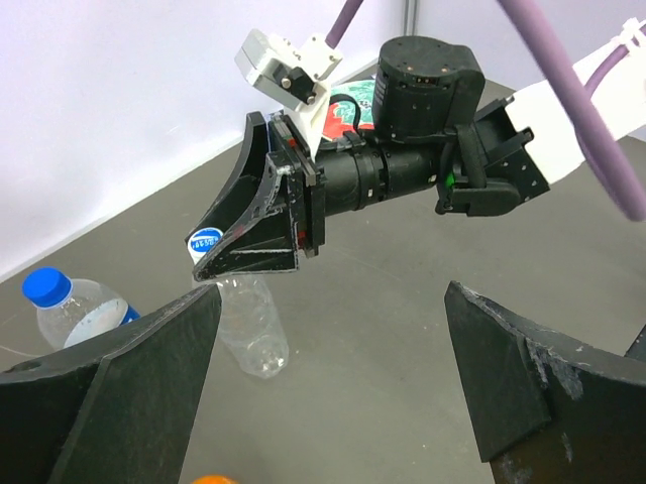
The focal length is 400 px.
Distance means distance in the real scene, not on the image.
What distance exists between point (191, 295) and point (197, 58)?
0.66m

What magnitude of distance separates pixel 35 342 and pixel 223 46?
1.824 ft

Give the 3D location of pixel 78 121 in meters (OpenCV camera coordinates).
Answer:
(-0.384, -0.186, 0.599)

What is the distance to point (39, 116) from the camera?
56.1 centimetres

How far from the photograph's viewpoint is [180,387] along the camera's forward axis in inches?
4.49

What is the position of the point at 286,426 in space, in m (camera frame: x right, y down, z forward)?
(-0.049, 0.214, 0.457)

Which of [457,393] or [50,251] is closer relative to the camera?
[457,393]

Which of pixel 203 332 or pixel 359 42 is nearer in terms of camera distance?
pixel 203 332

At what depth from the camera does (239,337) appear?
0.40 m

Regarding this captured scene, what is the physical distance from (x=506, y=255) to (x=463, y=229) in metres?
0.07

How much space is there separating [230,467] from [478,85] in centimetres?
44.6

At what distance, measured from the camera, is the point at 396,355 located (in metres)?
0.50

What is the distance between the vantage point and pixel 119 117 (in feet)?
2.10

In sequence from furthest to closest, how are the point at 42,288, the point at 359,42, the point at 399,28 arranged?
the point at 399,28, the point at 359,42, the point at 42,288

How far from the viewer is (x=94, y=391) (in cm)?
7.5

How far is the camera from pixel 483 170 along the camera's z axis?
0.29m

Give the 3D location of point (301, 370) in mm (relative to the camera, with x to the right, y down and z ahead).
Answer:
(-34, 161, 495)

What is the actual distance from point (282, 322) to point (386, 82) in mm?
366

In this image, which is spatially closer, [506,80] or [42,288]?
[42,288]

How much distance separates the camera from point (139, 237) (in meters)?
0.65

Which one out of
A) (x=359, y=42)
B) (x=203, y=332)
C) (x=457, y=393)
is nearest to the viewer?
(x=203, y=332)

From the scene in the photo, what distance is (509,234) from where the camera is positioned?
0.60m

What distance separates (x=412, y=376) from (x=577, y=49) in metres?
0.67
